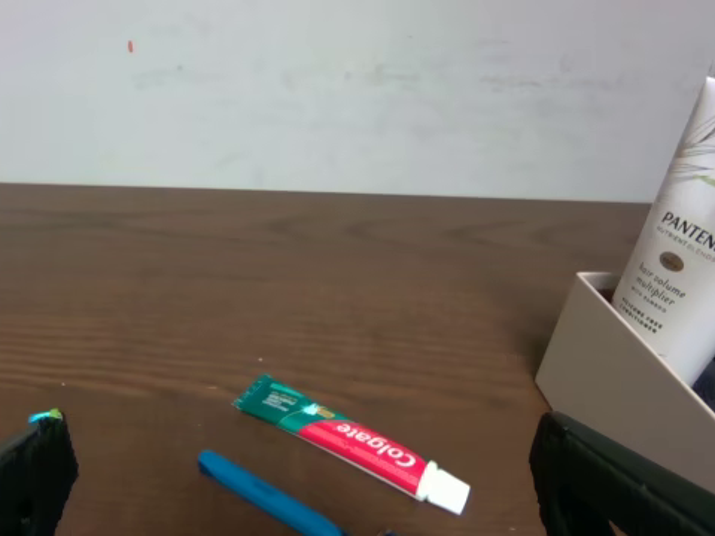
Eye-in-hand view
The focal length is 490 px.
the on-screen vertical direction for getting the Pantene tube at x=705, y=209 to the Colgate toothpaste tube at x=350, y=438 is down
The side of the image the Colgate toothpaste tube at x=350, y=438 must move toward to reach the Pantene tube at x=705, y=209 is the right.
